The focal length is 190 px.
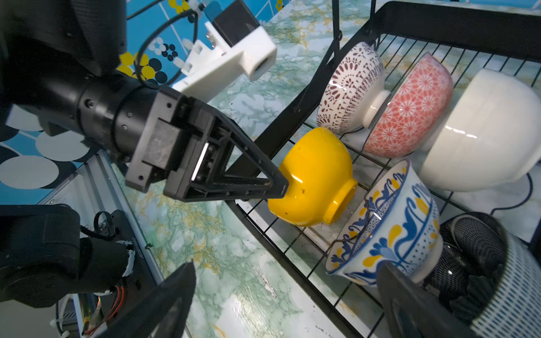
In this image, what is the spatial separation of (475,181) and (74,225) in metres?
0.450

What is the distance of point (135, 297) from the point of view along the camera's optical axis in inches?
10.33

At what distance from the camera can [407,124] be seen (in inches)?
7.26

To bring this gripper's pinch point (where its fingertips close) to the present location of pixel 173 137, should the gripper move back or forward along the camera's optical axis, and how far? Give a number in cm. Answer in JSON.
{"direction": "forward", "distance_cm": 3.1}

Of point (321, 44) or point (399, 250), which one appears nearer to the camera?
point (399, 250)

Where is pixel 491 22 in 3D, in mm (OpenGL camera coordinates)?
(291, 185, -260)

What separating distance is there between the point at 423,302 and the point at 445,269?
6.02 inches

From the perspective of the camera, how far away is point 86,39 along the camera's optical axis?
0.121m

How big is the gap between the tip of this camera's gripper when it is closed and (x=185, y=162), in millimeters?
96

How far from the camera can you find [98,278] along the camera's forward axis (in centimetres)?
24.9

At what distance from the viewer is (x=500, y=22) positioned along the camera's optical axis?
25.5cm

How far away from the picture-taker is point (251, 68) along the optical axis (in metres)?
0.158

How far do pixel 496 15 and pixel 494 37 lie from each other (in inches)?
1.10

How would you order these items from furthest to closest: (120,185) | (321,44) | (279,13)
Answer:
(279,13), (321,44), (120,185)

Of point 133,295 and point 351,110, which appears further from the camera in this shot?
point 133,295

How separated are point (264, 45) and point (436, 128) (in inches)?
7.05

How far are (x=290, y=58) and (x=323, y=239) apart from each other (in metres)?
0.379

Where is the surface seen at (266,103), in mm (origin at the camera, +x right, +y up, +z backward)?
(-29, 120, -390)

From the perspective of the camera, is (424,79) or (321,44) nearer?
(424,79)

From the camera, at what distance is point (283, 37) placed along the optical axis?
492mm

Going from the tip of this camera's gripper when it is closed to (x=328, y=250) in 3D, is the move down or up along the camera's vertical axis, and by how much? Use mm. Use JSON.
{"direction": "down", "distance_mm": 43}

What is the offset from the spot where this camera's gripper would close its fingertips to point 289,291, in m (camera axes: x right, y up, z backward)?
(0.010, -0.091, -0.132)

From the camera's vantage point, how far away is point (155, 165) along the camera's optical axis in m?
0.125

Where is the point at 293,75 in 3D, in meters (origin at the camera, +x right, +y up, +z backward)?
(0.027, 0.181, -0.410)

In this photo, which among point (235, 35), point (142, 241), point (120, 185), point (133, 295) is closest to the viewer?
point (235, 35)

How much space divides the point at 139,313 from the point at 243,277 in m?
0.200

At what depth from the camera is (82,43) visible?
4.78 inches
